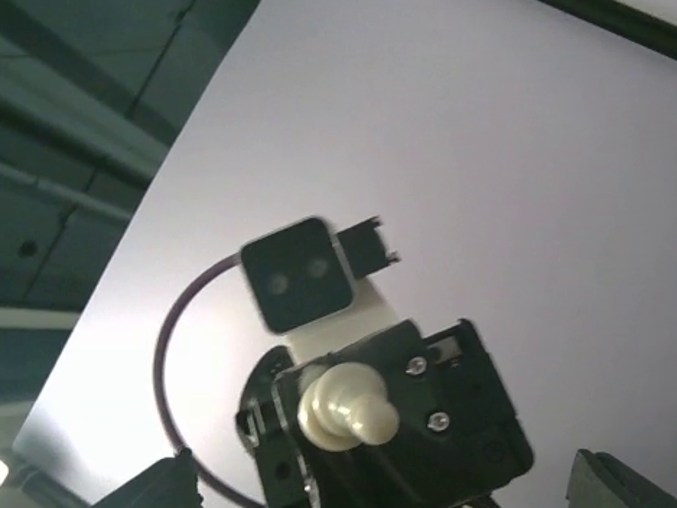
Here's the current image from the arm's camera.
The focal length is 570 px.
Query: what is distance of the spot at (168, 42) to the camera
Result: 302.7 cm.
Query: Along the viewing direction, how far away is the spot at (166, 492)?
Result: 7.9 cm.
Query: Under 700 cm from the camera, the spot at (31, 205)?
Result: Yes.
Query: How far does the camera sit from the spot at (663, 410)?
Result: 71.7 cm.
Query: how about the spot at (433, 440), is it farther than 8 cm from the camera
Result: Yes.
